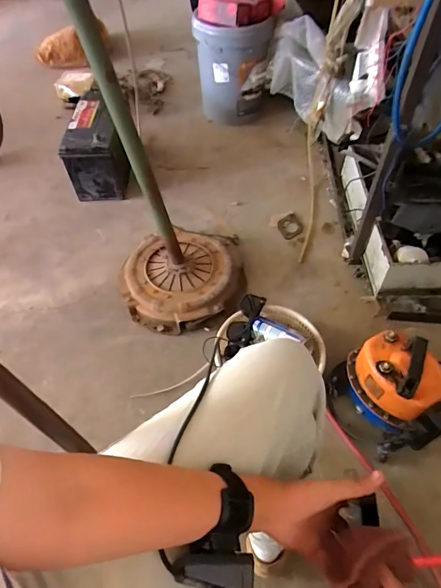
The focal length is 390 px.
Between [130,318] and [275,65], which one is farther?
[275,65]

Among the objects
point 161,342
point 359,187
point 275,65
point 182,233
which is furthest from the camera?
point 275,65

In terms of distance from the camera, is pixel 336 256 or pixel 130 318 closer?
pixel 130 318

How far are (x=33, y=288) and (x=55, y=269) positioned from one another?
0.09 m

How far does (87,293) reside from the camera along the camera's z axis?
114.0cm

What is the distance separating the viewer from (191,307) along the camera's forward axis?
102.0cm

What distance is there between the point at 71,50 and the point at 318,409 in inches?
90.30

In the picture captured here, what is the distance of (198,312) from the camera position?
1.02m

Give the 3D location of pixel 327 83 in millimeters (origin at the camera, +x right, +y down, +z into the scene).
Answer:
(349, -684, 1262)

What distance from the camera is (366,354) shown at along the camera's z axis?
77.3 centimetres

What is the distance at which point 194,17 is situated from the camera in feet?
4.87

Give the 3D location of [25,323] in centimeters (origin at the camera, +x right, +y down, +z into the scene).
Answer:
(-54.4, 8.3, 108.3)

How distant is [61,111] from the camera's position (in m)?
1.78

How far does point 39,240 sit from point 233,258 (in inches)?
26.12

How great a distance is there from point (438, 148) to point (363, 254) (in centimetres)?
47.4

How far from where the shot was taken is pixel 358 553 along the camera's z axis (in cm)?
36.7

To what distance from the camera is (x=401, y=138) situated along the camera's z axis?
838 mm

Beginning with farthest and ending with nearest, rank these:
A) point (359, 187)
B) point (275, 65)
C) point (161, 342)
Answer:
1. point (275, 65)
2. point (359, 187)
3. point (161, 342)

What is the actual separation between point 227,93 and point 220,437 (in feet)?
5.01

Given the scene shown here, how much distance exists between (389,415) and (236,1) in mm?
1456

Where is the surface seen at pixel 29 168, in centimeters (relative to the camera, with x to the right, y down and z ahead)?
(-76.4, -50.0, 154.7)

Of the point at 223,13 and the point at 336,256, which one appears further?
the point at 223,13

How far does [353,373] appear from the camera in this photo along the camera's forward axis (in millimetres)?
821
